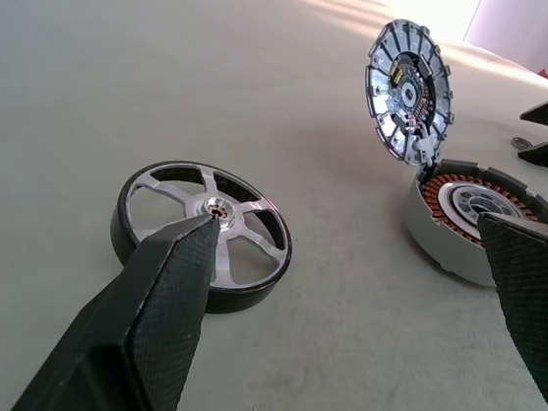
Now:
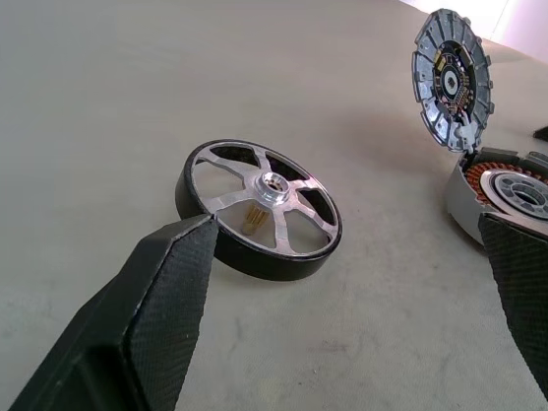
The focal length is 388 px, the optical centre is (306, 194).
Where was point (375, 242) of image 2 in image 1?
[329, 263]
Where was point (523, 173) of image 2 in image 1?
[483, 186]
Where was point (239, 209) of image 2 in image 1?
hidden
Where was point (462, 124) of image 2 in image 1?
[421, 137]
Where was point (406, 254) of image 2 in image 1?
[361, 275]
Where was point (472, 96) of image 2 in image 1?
[432, 106]
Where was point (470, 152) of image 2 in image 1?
[429, 165]
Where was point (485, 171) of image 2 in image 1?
[444, 185]
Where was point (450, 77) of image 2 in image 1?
[407, 89]
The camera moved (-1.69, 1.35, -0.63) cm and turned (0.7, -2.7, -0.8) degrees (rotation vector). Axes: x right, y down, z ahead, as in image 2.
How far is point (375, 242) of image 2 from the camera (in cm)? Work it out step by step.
Match in image 1: (329, 263)
Lens distortion: small
With the camera's turn undone = (329, 263) rotated by (-0.7, 2.7, 0.8) degrees = (346, 269)
Parallax in x = 346 - 375 = -29 px
Pixels from centre = 346 - 306 = 40 px
Depth = (focal length * move right - pixels from centre * move ahead) / parallax = (388 * (-1.69) - 40 * (-0.63)) / (-29) = (-655.72 - (-25.2)) / (-29) = -630.52 / (-29) = 21.7 cm
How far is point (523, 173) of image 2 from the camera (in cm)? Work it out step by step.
Match in image 1: (483, 186)
Lens distortion: small
With the camera's turn undone = (483, 186) rotated by (-0.7, 2.7, 0.8) degrees = (506, 193)
Parallax in y = 193 - 173 = 20 px
Pixels from centre = 193 - 194 = -1 px
Depth = (focal length * move down - pixels from centre * move ahead) / parallax = (388 * 1.35 - (-1) * (-0.63)) / 20 = (523.8 - 0.63) / 20 = 523.17 / 20 = 26.2 cm
